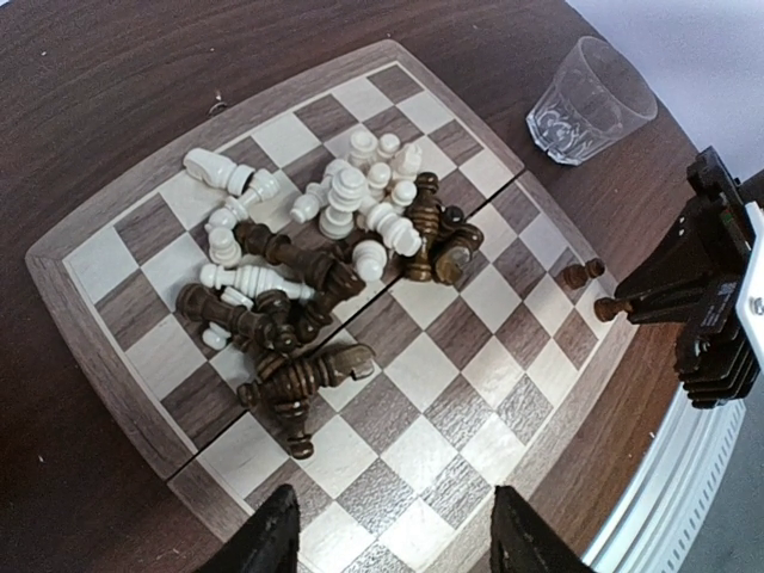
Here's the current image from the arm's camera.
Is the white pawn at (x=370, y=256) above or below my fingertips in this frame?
above
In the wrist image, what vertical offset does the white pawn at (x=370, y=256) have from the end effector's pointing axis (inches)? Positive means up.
+1.2
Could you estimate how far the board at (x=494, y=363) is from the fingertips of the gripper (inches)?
5.4
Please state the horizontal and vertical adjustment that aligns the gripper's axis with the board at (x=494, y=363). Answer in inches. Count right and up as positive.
[+2.1, -1.4]
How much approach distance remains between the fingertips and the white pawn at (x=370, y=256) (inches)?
4.1
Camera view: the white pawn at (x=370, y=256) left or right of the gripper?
left
